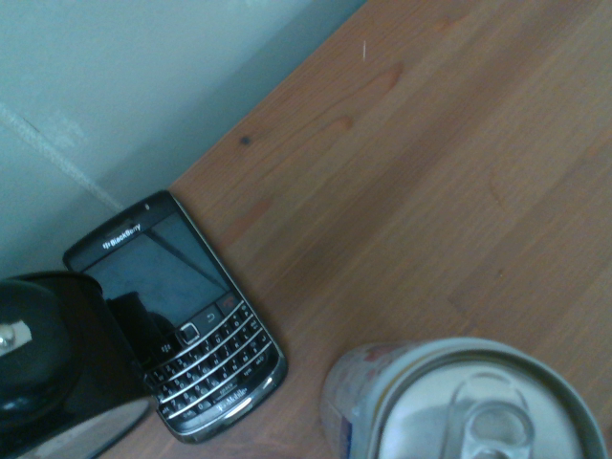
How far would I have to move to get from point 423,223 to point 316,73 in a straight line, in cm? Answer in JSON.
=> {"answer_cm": 10.5}
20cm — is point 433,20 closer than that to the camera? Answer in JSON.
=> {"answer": false}
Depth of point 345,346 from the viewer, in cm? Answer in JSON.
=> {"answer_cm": 30.0}
